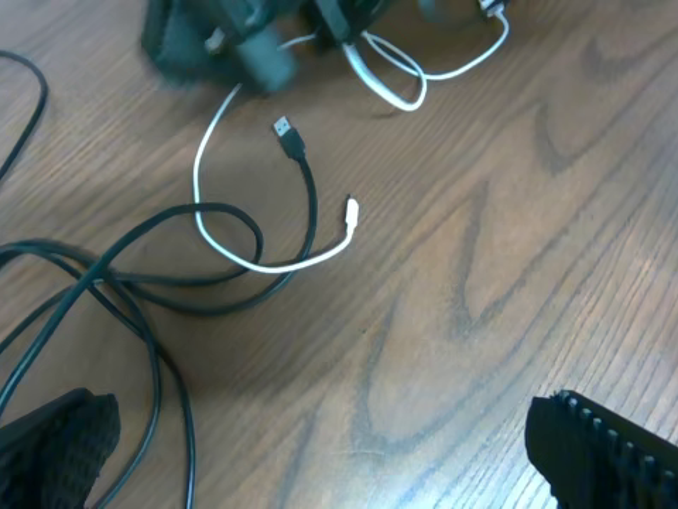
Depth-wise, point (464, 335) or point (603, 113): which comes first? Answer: Point (464, 335)
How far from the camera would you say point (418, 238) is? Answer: Around 12.5 inches
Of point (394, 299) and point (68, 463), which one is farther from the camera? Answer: Point (394, 299)
